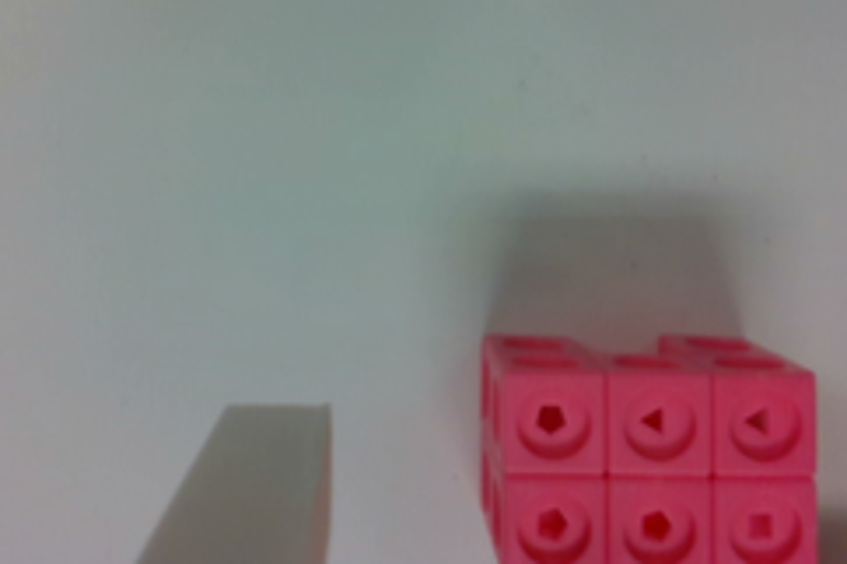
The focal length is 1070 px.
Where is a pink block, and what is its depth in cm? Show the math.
Pixel: (764, 516)
Opposite edges: (715, 530), (817, 530)
Span in pixels = 817 − 715 = 102 px
Real span ≈ 1.8 cm
Depth = focal length × real span / span in pixels = 1070 × 1.8 / 102 = 18.9 cm
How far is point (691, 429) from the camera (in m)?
0.195
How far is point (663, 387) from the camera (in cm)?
19.4
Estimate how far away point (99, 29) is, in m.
0.238
